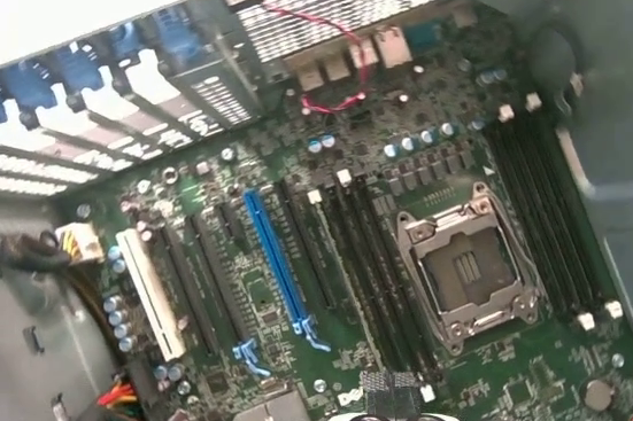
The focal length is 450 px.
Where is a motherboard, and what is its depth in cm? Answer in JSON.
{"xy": [302, 251], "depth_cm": 29.4}
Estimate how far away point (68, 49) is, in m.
0.174
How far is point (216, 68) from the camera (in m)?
0.199
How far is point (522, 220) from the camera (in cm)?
30.9
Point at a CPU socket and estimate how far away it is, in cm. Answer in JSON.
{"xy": [468, 263], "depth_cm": 30.8}
